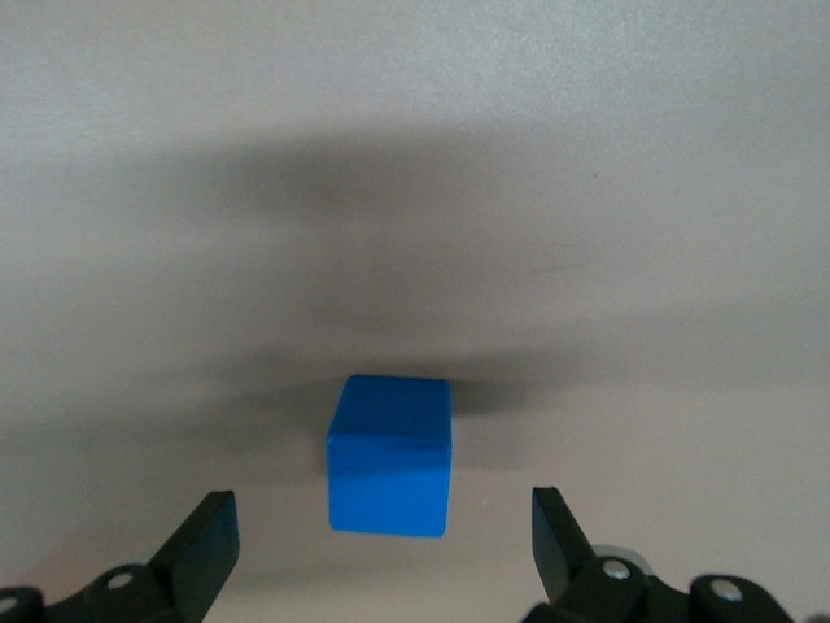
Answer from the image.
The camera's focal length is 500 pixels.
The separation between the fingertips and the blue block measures 4.1 centimetres.
